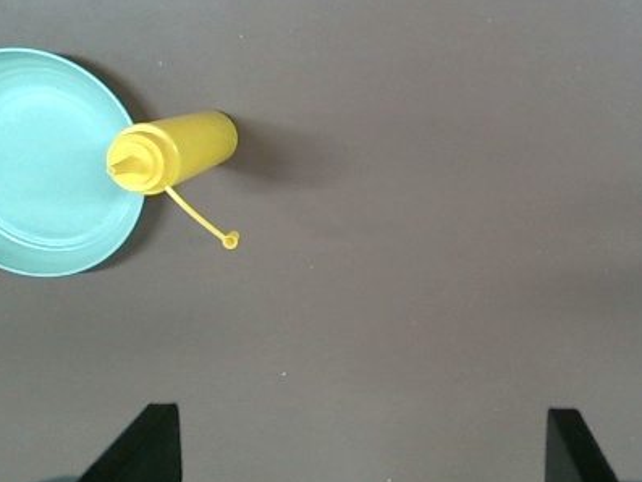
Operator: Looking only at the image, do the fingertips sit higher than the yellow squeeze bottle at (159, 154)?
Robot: no
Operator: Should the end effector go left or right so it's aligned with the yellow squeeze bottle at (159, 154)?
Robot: left
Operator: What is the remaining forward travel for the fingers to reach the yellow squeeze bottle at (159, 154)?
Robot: 24.4 cm
